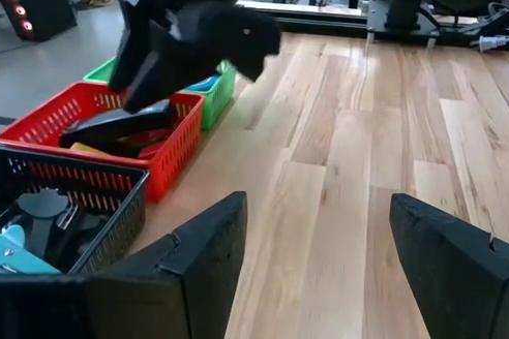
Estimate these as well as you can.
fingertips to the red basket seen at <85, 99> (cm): 36.0
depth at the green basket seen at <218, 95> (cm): 38.9
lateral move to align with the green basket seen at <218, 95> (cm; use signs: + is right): -9.6
